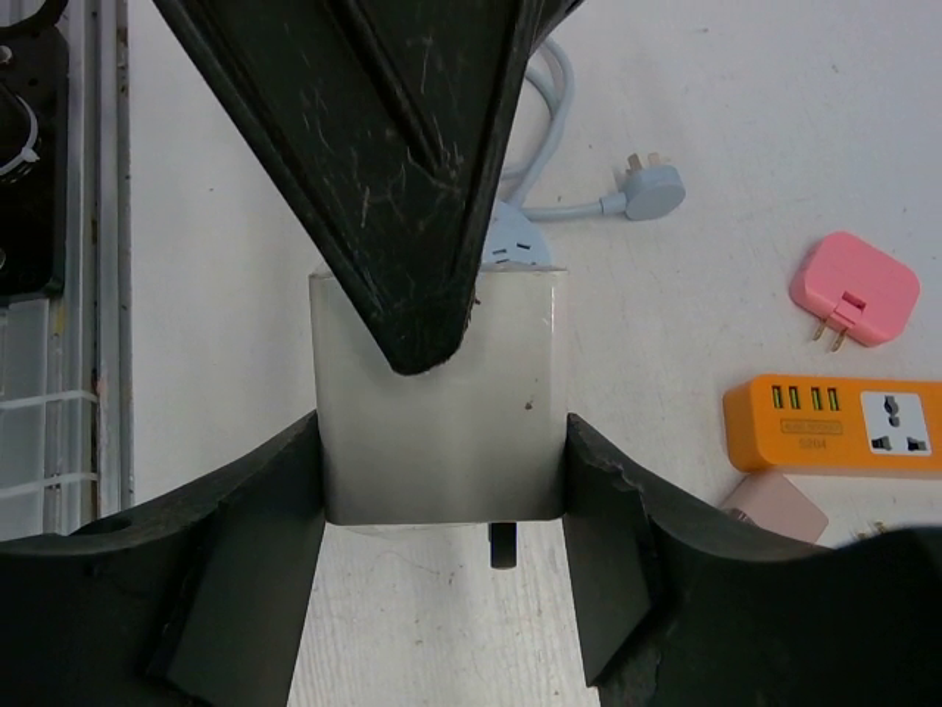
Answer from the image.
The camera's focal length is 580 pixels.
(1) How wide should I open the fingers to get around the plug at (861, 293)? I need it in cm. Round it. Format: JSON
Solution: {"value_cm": 7}
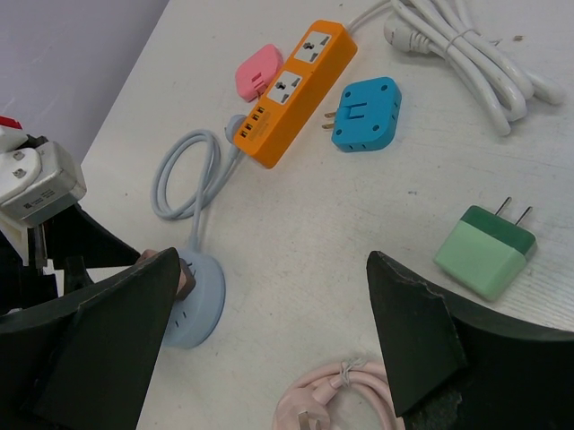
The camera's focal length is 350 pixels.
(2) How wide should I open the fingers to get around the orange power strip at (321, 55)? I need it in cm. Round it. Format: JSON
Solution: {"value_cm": 5}
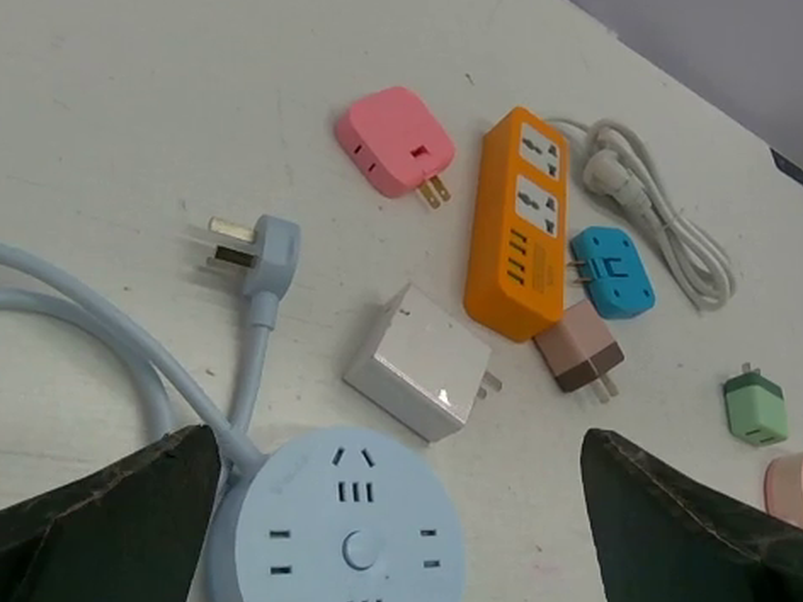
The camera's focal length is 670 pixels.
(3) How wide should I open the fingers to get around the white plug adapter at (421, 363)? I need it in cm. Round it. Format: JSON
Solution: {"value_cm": 6}
